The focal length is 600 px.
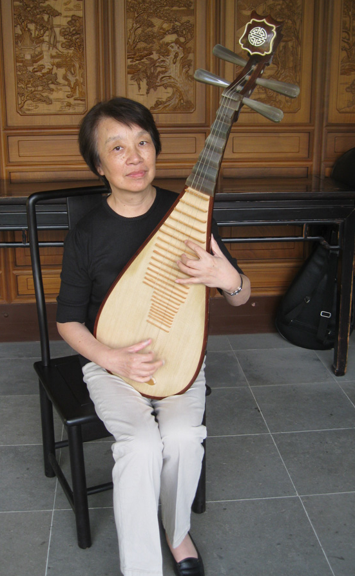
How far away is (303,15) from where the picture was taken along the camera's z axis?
2.94 metres

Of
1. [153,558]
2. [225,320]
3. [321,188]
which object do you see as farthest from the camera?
[225,320]

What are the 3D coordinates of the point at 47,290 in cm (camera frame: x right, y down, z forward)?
(-70, 1, 320)

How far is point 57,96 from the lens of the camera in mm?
2941

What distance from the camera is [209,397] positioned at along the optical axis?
101 inches

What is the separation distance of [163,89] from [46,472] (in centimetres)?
191

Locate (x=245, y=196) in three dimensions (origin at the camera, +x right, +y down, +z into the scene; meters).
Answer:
(0.30, -0.40, 2.57)

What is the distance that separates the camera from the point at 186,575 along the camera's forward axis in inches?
62.4

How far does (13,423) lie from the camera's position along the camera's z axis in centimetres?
237

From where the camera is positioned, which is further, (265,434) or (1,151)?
(1,151)

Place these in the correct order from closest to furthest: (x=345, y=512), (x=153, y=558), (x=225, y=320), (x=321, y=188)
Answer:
(x=153, y=558)
(x=345, y=512)
(x=321, y=188)
(x=225, y=320)

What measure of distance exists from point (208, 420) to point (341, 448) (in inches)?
20.5

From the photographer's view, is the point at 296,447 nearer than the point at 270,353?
Yes

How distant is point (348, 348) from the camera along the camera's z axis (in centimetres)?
286

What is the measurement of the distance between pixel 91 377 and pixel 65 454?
696mm

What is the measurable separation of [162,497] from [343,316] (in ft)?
4.82

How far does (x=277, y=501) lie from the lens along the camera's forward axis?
1918mm

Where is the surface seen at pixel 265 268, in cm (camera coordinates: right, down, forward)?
(48, -11, 323)

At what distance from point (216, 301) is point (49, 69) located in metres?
1.45

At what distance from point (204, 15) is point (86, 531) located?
238 cm

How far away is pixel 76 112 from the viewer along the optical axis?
2.97 metres

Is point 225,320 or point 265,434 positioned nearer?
point 265,434

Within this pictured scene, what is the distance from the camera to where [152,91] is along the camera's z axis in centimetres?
297
